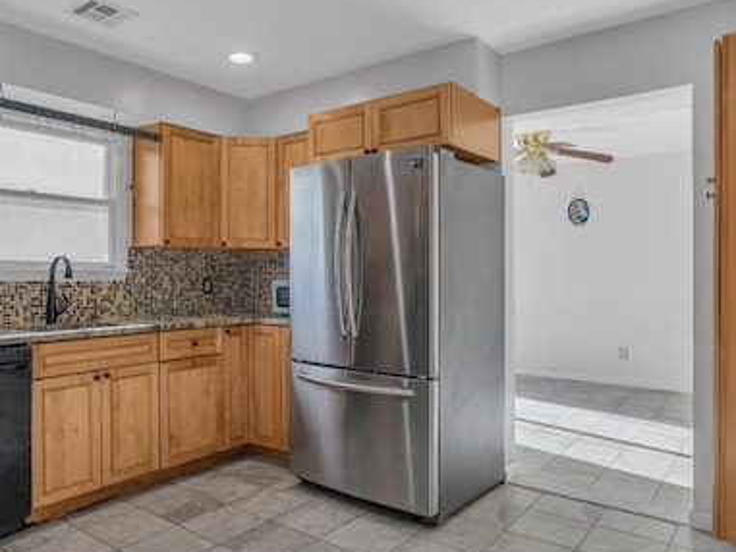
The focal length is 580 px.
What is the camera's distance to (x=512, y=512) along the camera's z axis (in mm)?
3118

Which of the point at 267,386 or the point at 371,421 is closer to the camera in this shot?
the point at 371,421

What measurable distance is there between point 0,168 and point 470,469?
3110 mm

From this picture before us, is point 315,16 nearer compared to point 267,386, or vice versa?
point 315,16

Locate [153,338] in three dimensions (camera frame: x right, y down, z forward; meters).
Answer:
(-1.24, 0.36, 3.27)

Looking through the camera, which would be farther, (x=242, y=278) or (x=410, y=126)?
(x=242, y=278)

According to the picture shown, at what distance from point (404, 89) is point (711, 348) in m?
2.24

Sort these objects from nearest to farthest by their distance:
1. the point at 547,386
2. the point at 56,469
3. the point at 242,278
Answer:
1. the point at 56,469
2. the point at 242,278
3. the point at 547,386

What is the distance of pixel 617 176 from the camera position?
643 cm

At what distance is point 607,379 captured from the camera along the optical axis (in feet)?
21.5

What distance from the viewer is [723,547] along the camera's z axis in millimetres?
2774

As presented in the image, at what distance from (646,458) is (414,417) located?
2.02 m

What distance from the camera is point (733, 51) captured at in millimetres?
2442

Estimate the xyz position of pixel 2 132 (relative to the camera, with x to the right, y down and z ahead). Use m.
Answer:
(-2.09, -0.82, 3.15)

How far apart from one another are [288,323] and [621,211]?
171 inches

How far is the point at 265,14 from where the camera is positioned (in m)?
3.08

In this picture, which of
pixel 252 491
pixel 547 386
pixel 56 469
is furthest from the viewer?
pixel 547 386

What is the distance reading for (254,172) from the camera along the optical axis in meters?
4.11

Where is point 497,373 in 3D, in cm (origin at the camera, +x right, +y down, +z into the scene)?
(74, 56, 347)

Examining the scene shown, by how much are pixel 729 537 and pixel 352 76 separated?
10.7 feet

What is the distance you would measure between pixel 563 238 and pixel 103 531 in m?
5.61

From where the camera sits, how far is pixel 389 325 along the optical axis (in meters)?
2.99

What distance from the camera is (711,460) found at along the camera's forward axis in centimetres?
297
